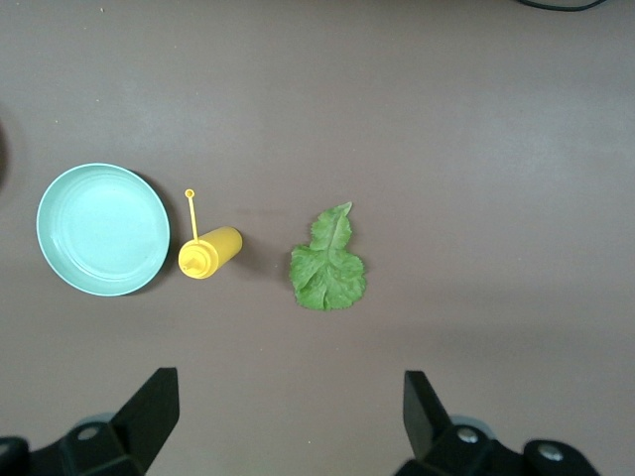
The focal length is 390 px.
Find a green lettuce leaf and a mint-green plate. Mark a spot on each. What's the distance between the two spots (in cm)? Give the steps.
Green lettuce leaf: at (327, 262), depth: about 58.0 cm
Mint-green plate: at (102, 228), depth: about 58.5 cm
Gap across the image: about 34.9 cm
Depth gap = 58.5 - 58.0 = 0.5 cm
Total distance = sqrt(gap across the image^2 + depth gap^2) = sqrt(34.9^2 + 0.5^2) = 34.9 cm
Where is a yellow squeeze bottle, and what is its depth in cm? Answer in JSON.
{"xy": [210, 251], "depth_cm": 44.7}
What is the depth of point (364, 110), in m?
0.559
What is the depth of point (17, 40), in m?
0.552
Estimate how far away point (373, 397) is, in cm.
62.4
